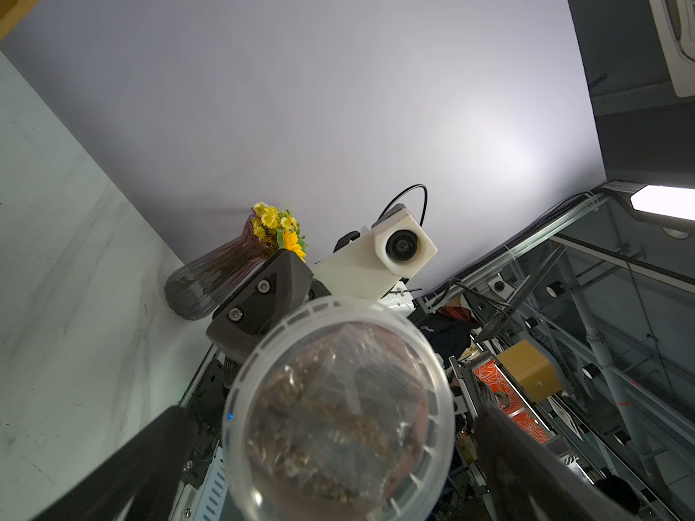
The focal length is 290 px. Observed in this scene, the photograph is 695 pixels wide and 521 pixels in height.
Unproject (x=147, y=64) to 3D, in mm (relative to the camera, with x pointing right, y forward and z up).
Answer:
(-399, 562, 368)

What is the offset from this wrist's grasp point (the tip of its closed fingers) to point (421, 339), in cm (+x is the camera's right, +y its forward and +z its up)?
(2.8, 0.1, 2.5)

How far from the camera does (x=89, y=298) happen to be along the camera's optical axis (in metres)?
0.41

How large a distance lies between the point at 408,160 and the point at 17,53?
2.655 feet

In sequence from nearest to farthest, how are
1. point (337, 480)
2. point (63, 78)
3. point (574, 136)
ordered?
1. point (337, 480)
2. point (63, 78)
3. point (574, 136)

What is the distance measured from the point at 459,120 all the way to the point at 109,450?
80.7cm

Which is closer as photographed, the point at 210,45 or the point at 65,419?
the point at 65,419

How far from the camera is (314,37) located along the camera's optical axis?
0.58 meters

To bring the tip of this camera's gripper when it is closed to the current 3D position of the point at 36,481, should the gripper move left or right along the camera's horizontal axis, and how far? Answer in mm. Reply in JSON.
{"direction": "left", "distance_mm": 293}

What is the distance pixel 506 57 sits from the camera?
2.086 feet

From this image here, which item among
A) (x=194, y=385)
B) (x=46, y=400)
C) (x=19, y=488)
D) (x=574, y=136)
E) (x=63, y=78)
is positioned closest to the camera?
(x=19, y=488)

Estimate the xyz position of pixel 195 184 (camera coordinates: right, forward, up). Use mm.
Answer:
(-345, 645, 160)

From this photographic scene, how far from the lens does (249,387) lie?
8.5 cm

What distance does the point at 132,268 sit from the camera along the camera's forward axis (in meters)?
0.51

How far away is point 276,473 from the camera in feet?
0.28

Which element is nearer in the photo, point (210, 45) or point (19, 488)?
point (19, 488)

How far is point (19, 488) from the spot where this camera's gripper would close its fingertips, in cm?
36.6

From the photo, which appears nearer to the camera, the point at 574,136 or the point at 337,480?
the point at 337,480

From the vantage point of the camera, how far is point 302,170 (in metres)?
0.66

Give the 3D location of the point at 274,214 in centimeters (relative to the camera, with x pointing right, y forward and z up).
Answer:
(-13.2, 51.4, 7.6)

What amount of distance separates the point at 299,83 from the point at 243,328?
58.2cm

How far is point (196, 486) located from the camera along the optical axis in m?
0.40

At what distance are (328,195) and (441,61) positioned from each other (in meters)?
0.36

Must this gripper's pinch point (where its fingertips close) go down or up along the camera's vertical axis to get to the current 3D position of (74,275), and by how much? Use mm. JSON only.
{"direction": "up", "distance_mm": 30}

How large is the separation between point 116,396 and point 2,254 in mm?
213

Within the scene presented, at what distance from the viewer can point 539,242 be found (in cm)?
79.2

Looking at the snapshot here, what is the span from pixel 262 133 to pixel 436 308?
2.014 feet
